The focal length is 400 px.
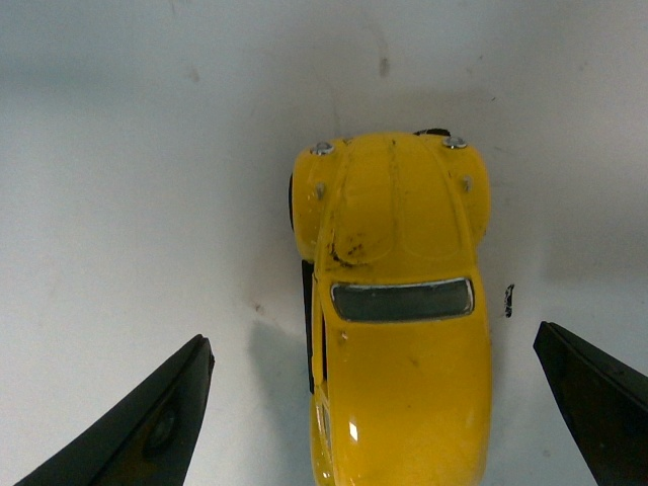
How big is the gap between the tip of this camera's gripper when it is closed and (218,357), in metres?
0.044

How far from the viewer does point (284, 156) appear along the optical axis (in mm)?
113

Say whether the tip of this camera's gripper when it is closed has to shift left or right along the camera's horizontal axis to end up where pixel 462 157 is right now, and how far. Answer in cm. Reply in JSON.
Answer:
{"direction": "right", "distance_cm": 2.3}

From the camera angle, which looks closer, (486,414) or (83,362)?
(486,414)

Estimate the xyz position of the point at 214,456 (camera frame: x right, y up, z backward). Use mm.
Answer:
(-33, -62, -120)

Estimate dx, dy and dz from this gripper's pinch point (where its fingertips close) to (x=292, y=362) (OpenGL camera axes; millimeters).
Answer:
(-17, -11, -17)

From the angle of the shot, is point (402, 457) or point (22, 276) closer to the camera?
point (402, 457)

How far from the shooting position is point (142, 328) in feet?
0.385

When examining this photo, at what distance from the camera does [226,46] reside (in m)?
0.111

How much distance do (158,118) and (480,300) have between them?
0.096 m

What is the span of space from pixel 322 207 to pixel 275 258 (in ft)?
0.109

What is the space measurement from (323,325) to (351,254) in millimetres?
16

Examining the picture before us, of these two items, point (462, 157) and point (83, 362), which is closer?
point (462, 157)

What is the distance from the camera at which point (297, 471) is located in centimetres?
12.0

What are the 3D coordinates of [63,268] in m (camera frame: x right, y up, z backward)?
(-0.076, -0.006, -0.116)

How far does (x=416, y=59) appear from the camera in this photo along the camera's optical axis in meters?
0.112

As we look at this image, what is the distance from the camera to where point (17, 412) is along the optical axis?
0.120 metres

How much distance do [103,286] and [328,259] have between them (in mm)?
73

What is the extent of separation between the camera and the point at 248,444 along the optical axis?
0.119 m

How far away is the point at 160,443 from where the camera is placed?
75mm

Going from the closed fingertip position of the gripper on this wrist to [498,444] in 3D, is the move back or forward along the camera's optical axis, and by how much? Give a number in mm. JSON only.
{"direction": "forward", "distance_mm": 22}

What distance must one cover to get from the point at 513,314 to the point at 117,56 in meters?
0.136

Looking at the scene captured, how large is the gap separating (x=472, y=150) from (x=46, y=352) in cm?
13.0

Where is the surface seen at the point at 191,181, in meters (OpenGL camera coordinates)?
(-0.037, 0.019, -0.113)

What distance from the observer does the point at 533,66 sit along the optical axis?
11.4cm
